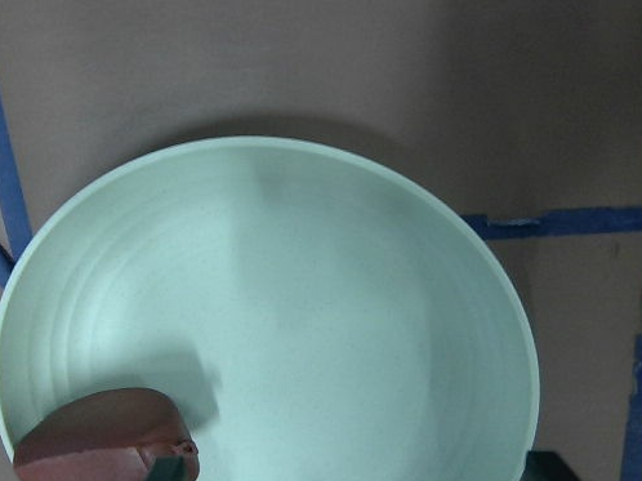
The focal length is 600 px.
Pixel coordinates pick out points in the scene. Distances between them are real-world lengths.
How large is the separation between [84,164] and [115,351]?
74 millimetres

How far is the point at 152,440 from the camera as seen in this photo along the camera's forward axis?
0.671 ft

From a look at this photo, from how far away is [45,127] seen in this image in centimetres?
21.4

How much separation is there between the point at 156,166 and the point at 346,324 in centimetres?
9.2

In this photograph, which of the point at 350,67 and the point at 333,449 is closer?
the point at 350,67

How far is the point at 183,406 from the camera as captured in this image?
0.241 meters

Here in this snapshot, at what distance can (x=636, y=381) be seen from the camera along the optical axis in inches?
9.43

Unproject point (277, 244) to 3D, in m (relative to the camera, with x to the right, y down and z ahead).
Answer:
(-0.016, 0.001, 0.221)

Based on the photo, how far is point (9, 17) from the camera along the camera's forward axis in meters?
0.203

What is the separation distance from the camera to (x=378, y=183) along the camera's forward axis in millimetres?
196

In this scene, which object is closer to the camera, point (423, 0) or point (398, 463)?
point (423, 0)

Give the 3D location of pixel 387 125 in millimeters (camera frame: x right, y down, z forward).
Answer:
(23, -40, 212)

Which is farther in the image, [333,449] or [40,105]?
[333,449]

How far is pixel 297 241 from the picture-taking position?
0.724ft

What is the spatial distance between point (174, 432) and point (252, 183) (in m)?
0.094

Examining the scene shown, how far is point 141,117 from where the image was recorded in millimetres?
212

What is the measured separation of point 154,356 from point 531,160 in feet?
0.526

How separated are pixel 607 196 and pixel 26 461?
227 millimetres

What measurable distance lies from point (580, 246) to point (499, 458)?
0.085 meters

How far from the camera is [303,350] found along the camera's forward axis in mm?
234

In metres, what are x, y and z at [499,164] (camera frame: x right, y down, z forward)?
(0.063, -0.027, 0.216)
